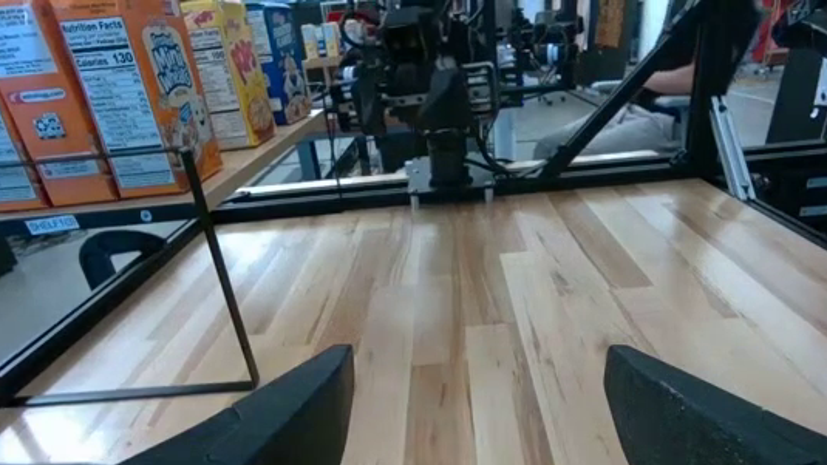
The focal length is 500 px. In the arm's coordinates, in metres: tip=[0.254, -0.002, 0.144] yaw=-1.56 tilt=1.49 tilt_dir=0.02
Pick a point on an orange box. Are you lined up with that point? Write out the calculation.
Orange box: pixel (16, 30)
Going straight down, the gripper lands: below the image
Error right in the image: about -0.239 m
Error up in the image: about 0.220 m
Image right, in the arm's axes = (cos(yaw), sin(yaw)) = (cos(-1.56), sin(-1.56)) = (0.011, -1.000)
Image up, in the arm's axes = (-sin(yaw), cos(yaw)) = (1.000, 0.011)
Move = error right * image right + error up * image up = -0.239 * (0.011, -1.000) + 0.220 * (1.000, 0.011) = (0.217, 0.241) m
New position = tip + move = (0.254, -0.002) + (0.217, 0.241) = (0.471, 0.239) m
Length of the move = sqrt(0.217^2 + 0.241^2) = 0.324 m
Lined up (within 0.02 m)? 0.324 >= 0.02, so no
